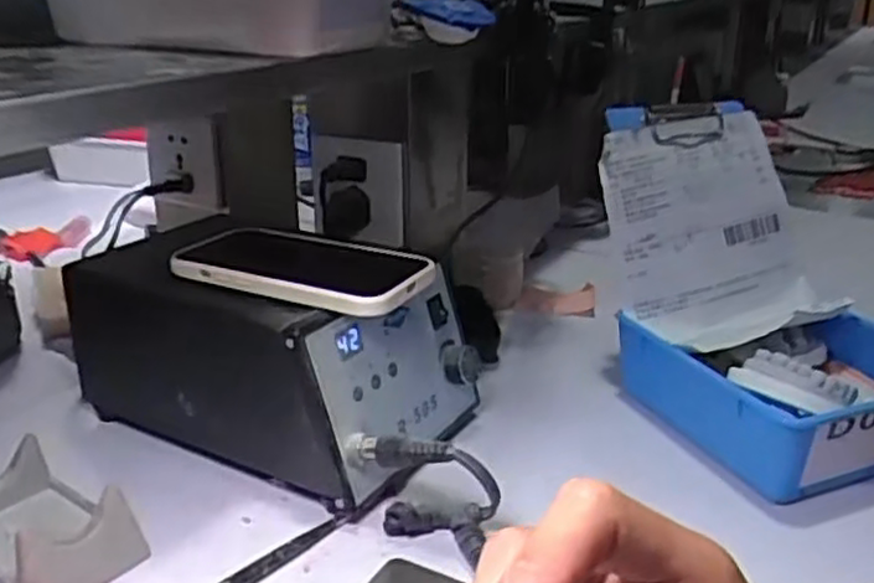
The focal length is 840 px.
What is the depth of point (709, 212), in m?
0.581
